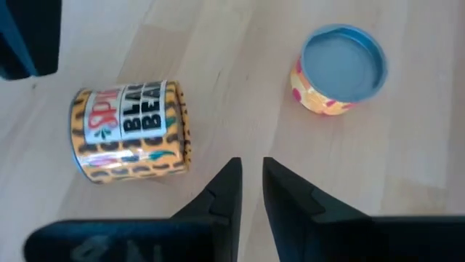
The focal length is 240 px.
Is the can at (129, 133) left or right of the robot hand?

Left.

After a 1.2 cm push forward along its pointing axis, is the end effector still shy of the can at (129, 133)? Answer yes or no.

yes

